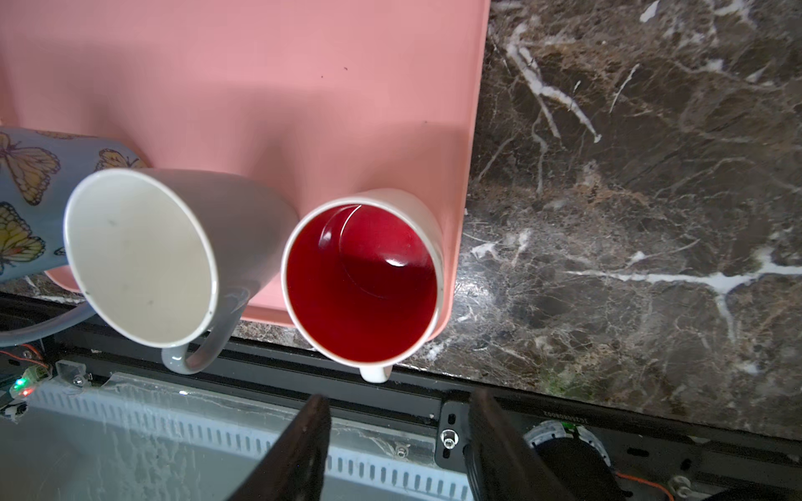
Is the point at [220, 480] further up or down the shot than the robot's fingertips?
down
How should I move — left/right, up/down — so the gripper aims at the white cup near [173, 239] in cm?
14.1 left / 1.4 up
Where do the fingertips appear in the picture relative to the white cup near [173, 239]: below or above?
below
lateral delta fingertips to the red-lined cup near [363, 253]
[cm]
2.6 left
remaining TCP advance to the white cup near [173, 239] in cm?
10.0
